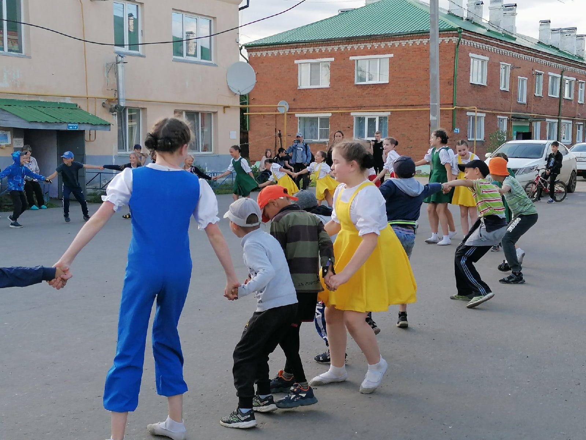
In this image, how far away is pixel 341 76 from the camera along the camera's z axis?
120 ft

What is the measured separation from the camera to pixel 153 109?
21.7 metres

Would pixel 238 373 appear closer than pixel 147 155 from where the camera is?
Yes

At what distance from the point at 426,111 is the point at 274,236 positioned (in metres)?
31.5

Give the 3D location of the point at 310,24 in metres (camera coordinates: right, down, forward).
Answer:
(1.05, -11.83, 39.53)

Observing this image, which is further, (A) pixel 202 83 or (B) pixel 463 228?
(A) pixel 202 83

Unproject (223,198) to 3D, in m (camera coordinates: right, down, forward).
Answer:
(-2.14, -0.65, 20.14)

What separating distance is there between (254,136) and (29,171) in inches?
1013

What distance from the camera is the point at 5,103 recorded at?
56.0 ft

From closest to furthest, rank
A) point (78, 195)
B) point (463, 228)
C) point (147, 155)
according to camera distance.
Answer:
point (463, 228) → point (78, 195) → point (147, 155)

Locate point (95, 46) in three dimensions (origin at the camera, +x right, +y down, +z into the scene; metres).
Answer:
(-5.92, -5.20, 19.56)

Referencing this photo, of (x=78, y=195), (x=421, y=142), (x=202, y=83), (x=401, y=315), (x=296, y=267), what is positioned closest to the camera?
(x=296, y=267)

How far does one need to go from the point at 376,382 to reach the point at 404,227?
78.0 inches

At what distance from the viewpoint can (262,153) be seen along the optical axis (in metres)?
38.9

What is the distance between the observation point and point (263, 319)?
4.05 metres

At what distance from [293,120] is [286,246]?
113 ft

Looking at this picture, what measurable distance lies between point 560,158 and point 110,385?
19.1 meters

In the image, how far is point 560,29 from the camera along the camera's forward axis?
52125 millimetres

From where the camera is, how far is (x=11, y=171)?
14.0 m

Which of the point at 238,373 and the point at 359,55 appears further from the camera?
the point at 359,55

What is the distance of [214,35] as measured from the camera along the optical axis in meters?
22.8

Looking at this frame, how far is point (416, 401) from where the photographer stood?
4.44 meters

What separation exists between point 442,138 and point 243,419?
309 inches
